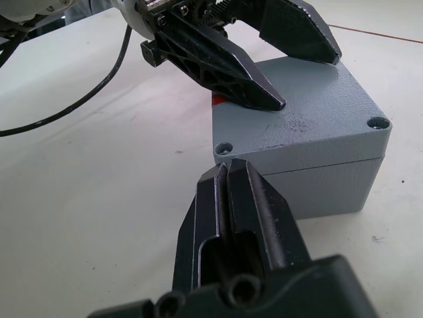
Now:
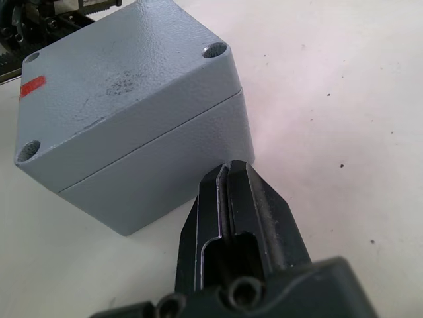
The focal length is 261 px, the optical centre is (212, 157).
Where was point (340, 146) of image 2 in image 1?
hidden
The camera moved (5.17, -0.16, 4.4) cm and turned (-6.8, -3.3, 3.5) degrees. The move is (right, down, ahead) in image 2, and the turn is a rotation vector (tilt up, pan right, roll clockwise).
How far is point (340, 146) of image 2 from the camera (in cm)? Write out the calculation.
Match in image 1: hidden, so can't triangulate
Estimated depth ~ 11.9 cm
